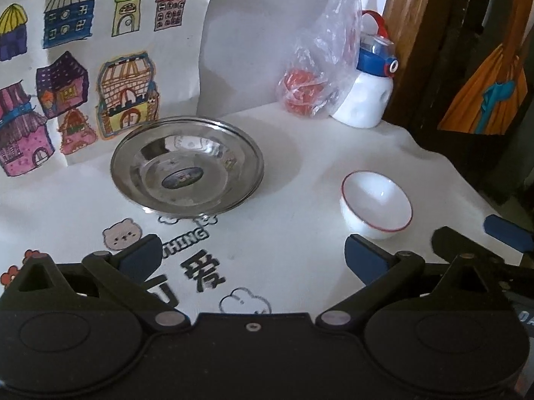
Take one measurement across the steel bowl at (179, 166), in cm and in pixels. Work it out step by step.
Actual span ≈ 16.0 cm
Opposite edges: (110, 167), (263, 167)
Apparent span = 263 - 110 = 153 px
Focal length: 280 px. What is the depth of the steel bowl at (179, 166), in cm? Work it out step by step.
Depth = focal length × actual span / apparent span = 280 × 16.0 / 153 = 29.3 cm
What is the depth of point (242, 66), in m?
0.398
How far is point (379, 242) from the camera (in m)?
0.279
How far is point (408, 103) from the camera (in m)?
0.577
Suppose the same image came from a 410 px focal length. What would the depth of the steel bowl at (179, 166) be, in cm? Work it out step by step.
Depth = focal length × actual span / apparent span = 410 × 16.0 / 153 = 42.9 cm
